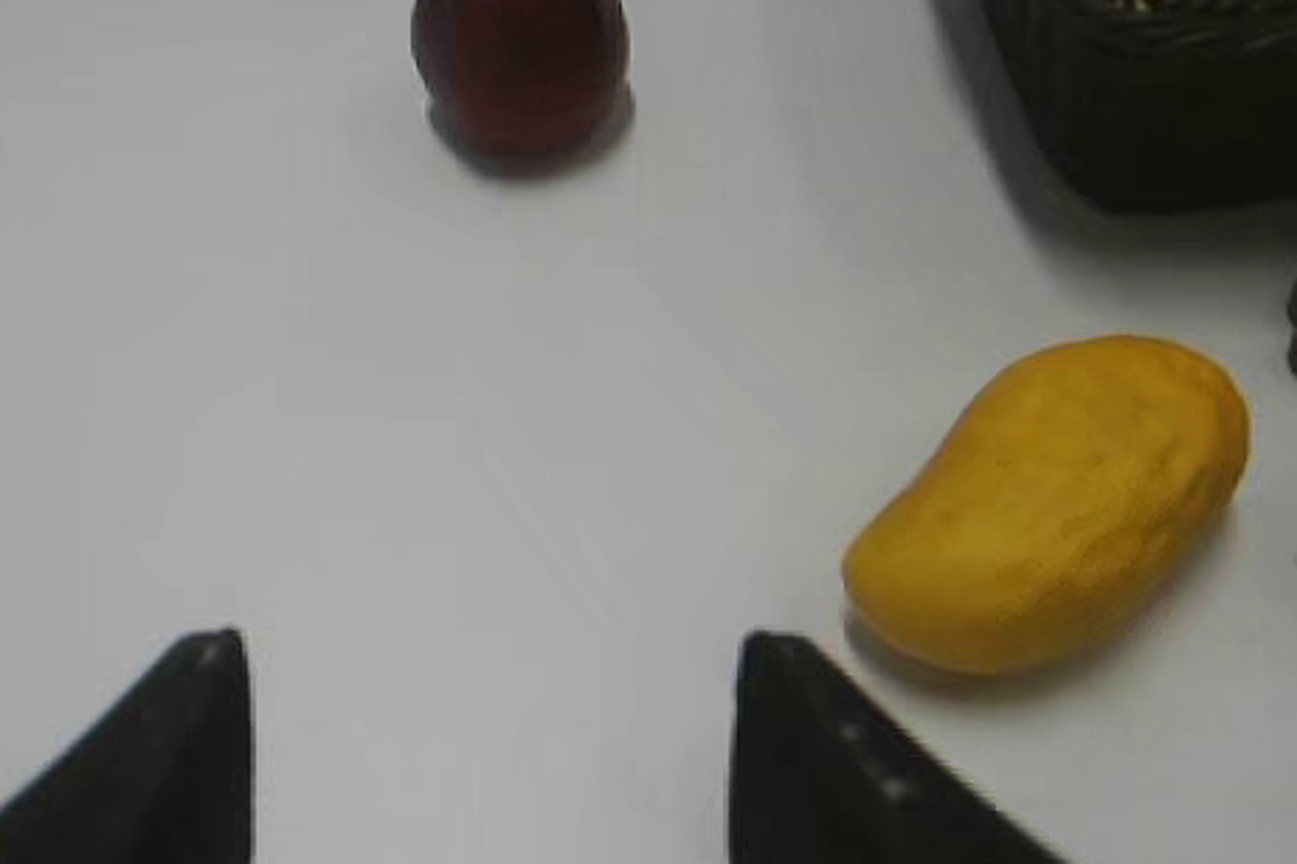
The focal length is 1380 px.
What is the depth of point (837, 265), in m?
0.461
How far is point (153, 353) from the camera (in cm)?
45.2
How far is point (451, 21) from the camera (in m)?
0.455
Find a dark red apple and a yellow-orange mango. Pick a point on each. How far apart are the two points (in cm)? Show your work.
Dark red apple: at (521, 32), depth: about 44.8 cm
Yellow-orange mango: at (1053, 499), depth: about 34.6 cm
Gap across the image: about 19.1 cm
Depth gap = 44.8 - 34.6 = 10.2 cm
Total distance = sqrt(gap across the image^2 + depth gap^2) = sqrt(19.1^2 + 10.2^2) = 21.7 cm
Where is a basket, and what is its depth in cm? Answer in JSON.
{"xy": [1160, 97], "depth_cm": 40.2}
